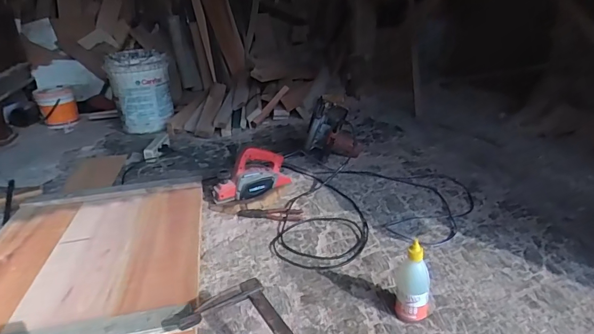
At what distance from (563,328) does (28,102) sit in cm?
275.5

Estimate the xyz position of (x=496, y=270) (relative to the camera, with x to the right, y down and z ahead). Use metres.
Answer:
(0.488, 0.253, 1.012)

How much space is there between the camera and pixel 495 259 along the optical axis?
3.443 feet

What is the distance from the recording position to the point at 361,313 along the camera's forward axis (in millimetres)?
908

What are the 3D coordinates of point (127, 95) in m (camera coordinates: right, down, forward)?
(-0.803, -0.336, 1.952)

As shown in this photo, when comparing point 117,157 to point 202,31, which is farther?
point 202,31

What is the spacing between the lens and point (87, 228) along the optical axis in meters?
1.196

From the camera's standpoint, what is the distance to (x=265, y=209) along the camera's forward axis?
1.320 metres

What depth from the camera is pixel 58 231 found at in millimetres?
1188

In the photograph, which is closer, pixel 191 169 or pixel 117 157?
pixel 191 169

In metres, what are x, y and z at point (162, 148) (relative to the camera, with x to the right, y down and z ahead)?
(-0.570, -0.078, 1.757)

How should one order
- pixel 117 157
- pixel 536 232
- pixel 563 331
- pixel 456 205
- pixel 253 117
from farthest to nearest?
pixel 253 117
pixel 117 157
pixel 456 205
pixel 536 232
pixel 563 331

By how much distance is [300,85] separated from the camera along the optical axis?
2346 mm

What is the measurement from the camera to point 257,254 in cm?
113.5

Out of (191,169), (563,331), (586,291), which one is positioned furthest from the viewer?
(191,169)

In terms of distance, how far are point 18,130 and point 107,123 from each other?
0.448m

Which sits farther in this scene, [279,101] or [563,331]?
[279,101]

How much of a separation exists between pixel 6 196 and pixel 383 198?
130.2cm

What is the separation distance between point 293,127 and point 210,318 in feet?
4.078

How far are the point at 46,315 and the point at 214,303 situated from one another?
38.7 cm

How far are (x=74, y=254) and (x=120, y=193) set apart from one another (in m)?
0.346

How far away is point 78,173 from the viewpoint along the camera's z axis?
1669mm

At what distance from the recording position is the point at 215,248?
3.844ft
